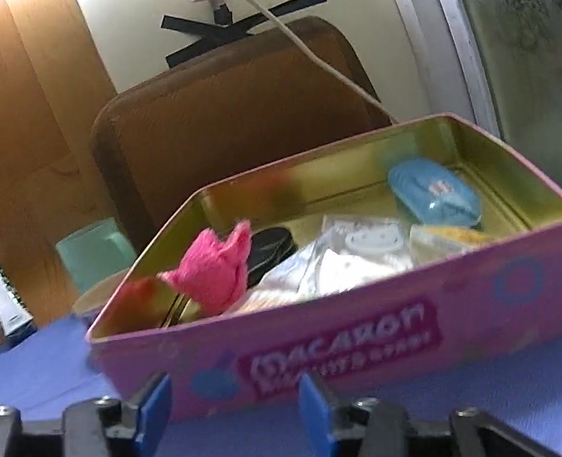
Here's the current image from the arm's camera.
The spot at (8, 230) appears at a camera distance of 55 centimeters.
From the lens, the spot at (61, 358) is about 40 centimeters away.
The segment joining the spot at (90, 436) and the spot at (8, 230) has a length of 58 centimeters.
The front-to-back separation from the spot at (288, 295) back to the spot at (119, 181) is 24 centimeters.
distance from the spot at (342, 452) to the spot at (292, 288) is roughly 24 centimeters
